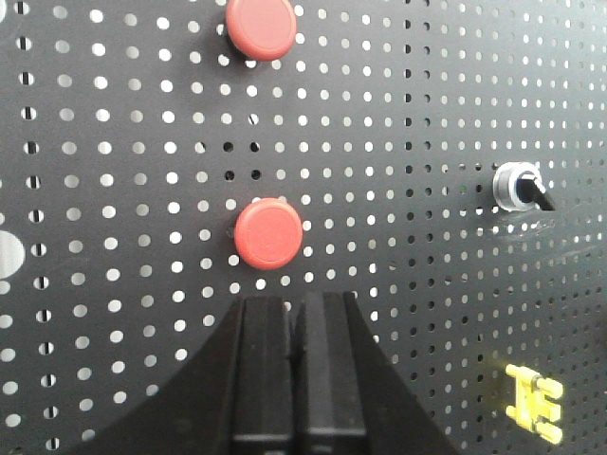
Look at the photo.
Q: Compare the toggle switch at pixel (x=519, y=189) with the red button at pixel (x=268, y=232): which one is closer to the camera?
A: The red button
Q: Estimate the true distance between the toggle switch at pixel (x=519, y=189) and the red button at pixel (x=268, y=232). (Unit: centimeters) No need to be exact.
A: About 20 cm
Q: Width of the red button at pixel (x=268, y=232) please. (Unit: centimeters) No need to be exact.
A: About 4 cm
